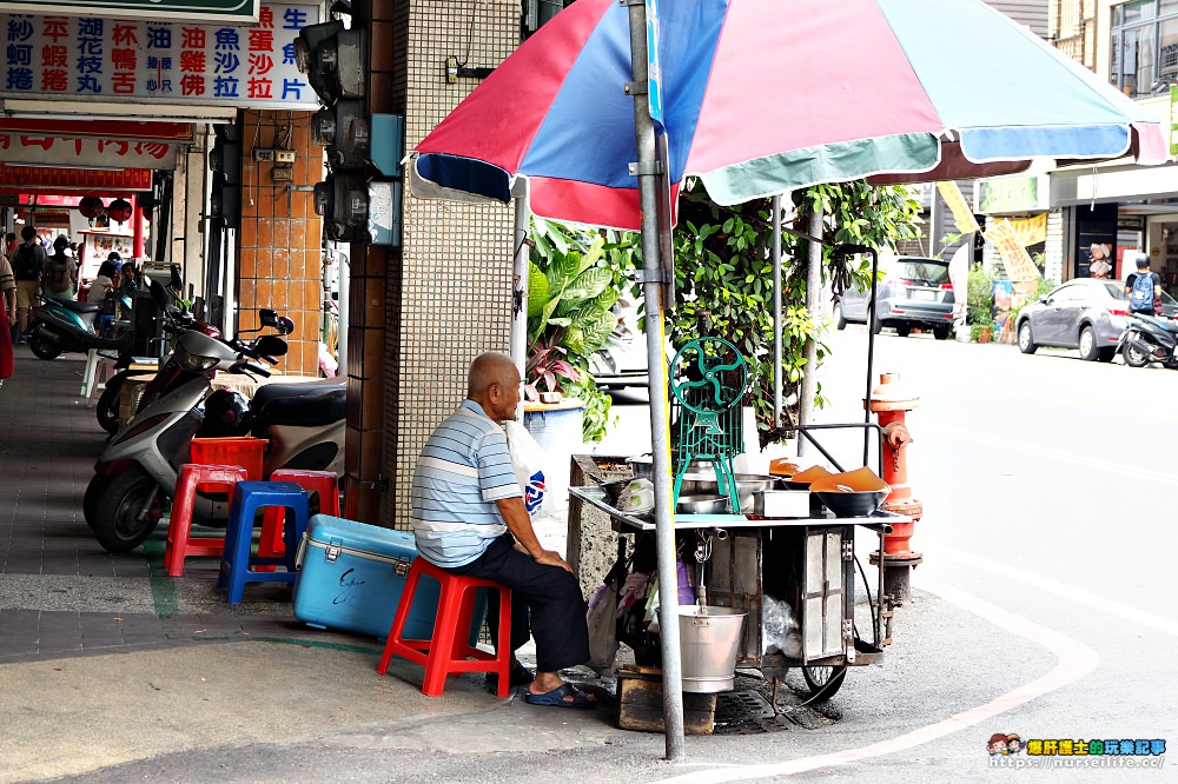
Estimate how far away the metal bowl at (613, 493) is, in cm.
604.3
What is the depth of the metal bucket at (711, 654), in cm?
541.0
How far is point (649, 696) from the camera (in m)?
5.504
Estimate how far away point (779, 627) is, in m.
5.668
